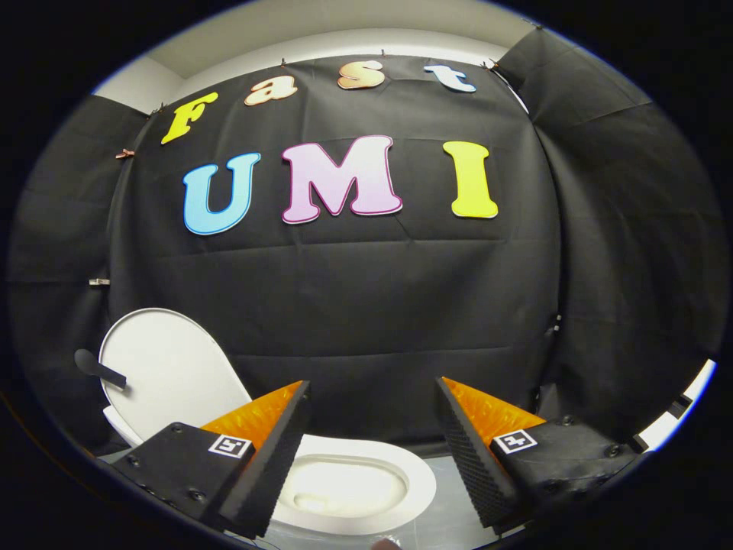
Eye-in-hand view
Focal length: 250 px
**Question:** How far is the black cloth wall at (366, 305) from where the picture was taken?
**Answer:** 0.725m

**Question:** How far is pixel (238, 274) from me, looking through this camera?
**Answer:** 0.728m

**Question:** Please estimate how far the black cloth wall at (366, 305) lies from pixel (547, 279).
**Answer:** 0.628m

